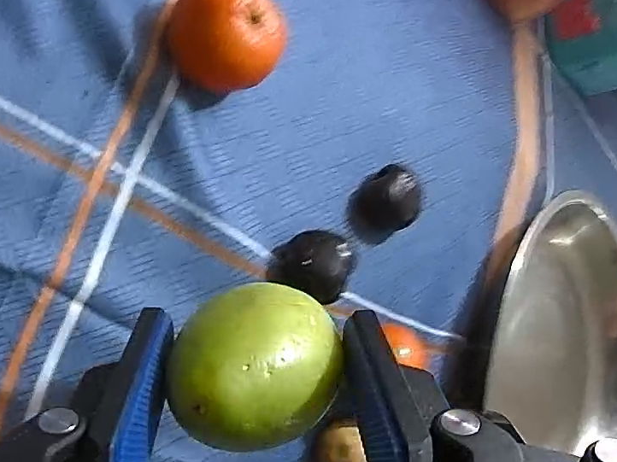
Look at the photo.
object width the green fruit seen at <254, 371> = 38 mm
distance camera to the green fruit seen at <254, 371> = 101 mm
